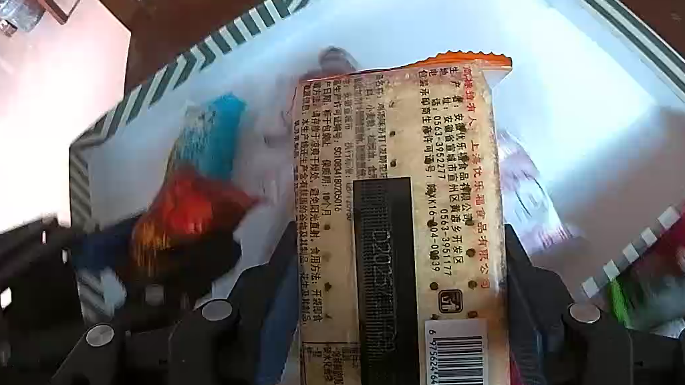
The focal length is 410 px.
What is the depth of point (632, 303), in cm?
15.1
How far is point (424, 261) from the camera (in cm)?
9.7
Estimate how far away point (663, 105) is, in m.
0.183
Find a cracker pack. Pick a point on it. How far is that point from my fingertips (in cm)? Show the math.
Where the fingertips would meet: pixel (402, 250), depth: about 12.9 cm
Cracker pack: pixel (403, 254), depth: about 9.8 cm
Ahead = object depth - fingertip depth = 9.8 - 12.9 = -3.1 cm
Right of the fingertips: about 0.0 cm
Down from the fingertips: about -0.8 cm
Straight-line distance = sqrt(ahead^2 + right^2 + down^2) = sqrt((-3.1)^2 + 0.0^2 + (-0.8)^2) = 3.2 cm
